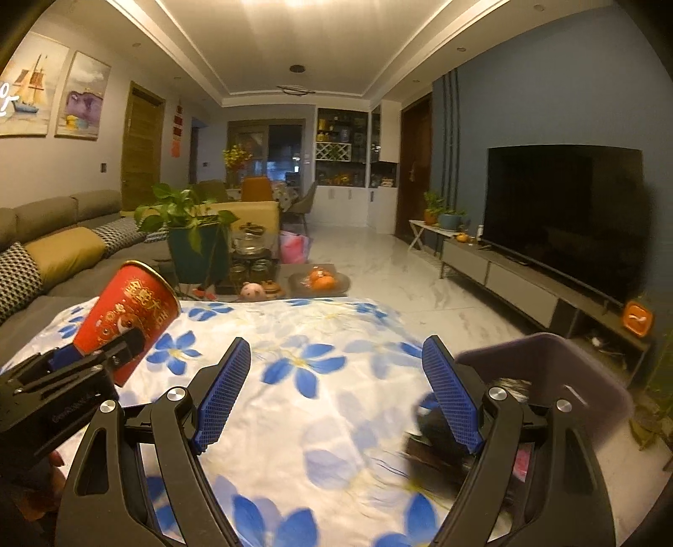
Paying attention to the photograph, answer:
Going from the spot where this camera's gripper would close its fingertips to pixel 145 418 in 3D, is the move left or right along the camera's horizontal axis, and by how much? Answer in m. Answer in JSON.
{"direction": "left", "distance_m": 0.065}

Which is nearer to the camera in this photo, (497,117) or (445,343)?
(445,343)

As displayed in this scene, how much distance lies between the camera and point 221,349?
13.99 inches

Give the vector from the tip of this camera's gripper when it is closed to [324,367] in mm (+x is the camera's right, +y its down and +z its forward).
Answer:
(-14, 73, 167)

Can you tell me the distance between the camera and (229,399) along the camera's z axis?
0.087 m

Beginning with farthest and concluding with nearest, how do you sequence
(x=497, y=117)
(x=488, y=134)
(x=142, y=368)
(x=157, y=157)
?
(x=157, y=157)
(x=488, y=134)
(x=497, y=117)
(x=142, y=368)

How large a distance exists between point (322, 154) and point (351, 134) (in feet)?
2.355

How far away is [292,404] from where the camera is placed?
0.243 metres

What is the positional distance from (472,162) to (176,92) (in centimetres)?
418.2

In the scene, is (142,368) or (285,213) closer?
(142,368)

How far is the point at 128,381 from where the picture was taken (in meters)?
0.241

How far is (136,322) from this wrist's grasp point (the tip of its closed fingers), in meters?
0.138

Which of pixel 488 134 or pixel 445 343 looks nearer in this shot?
pixel 445 343

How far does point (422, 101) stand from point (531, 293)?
131.43 inches

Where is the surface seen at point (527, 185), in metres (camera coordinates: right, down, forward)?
(1.397, -0.658, 1.425)

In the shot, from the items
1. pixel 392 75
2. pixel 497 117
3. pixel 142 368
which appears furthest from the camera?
pixel 392 75

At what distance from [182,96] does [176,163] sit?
3.820ft

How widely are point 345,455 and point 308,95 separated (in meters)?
5.381

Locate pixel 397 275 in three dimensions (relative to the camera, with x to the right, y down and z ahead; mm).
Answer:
(593, -5, 2437)

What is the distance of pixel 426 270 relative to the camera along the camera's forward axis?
2568 mm

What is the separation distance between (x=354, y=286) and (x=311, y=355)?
1841 mm

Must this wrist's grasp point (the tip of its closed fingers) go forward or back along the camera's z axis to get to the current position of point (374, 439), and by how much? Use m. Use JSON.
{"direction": "forward", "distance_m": 0.071}

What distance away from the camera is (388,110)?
3884 mm

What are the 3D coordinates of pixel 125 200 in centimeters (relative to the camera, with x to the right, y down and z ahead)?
(-235.1, -84.2, 212.5)

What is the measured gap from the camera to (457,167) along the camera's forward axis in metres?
2.551

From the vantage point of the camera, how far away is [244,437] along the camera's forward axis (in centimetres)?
20.7

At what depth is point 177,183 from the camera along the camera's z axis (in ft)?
11.111
